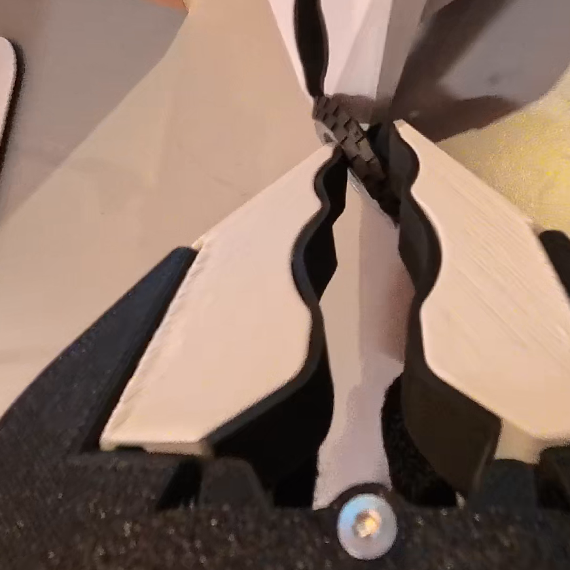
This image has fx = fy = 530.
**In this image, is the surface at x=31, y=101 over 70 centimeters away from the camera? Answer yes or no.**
no

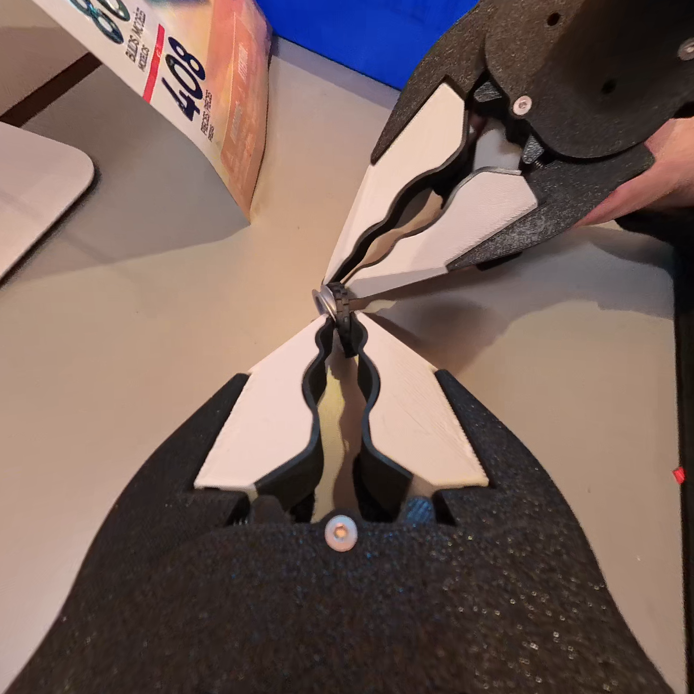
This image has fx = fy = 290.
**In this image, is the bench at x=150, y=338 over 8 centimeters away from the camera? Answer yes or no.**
yes

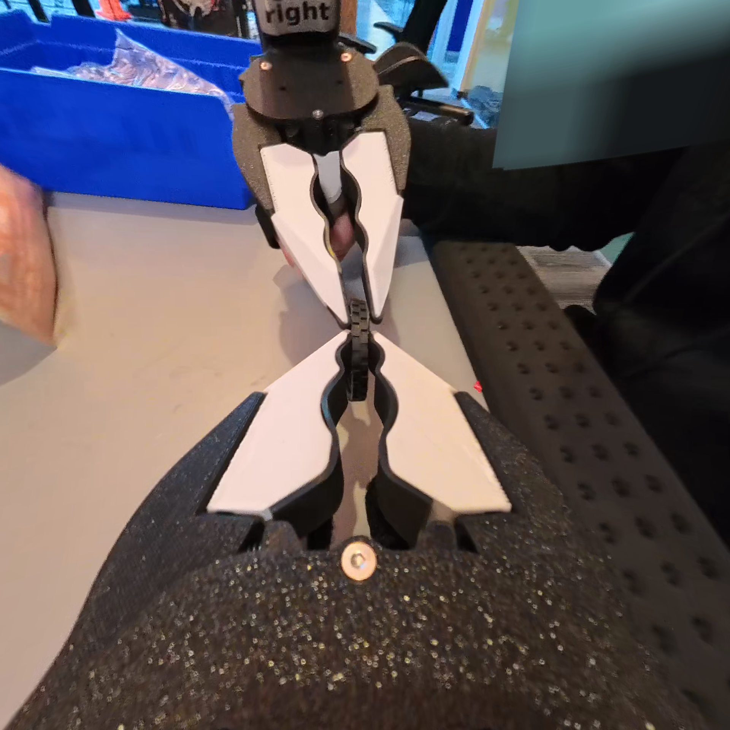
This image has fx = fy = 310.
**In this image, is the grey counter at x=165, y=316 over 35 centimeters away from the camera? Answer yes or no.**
no

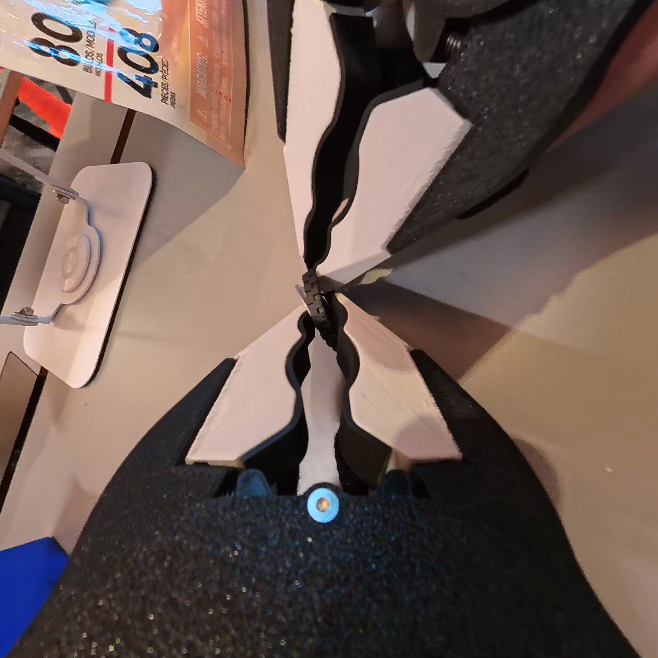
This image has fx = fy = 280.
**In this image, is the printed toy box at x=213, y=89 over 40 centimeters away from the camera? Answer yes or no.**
no

